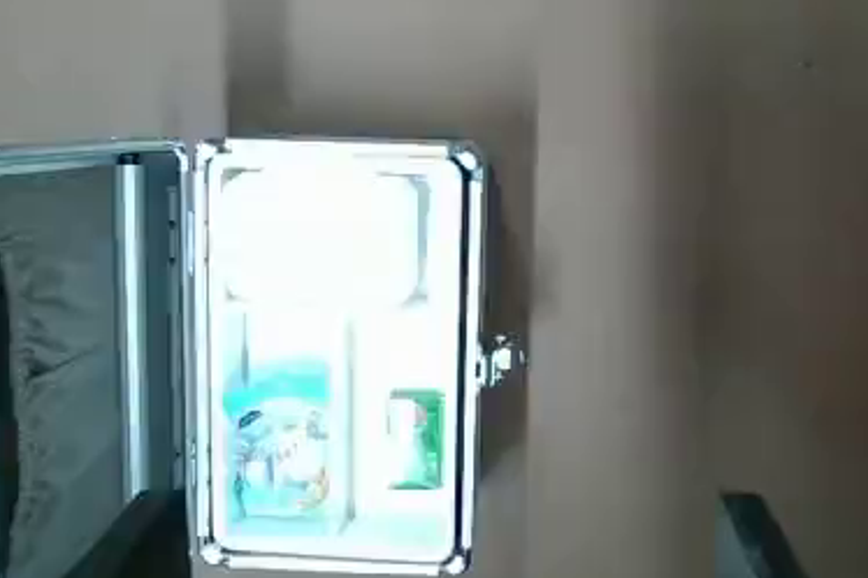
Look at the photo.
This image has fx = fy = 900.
What's the distance between the gripper's fingertips and the silver case seen at [326, 353] (inches)? approx. 15.7 in
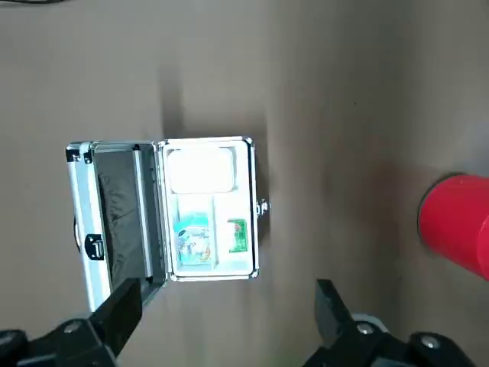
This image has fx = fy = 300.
What's the distance between the gripper's fingertips and the silver case seen at [171, 210] (inches)? approx. 15.5 in
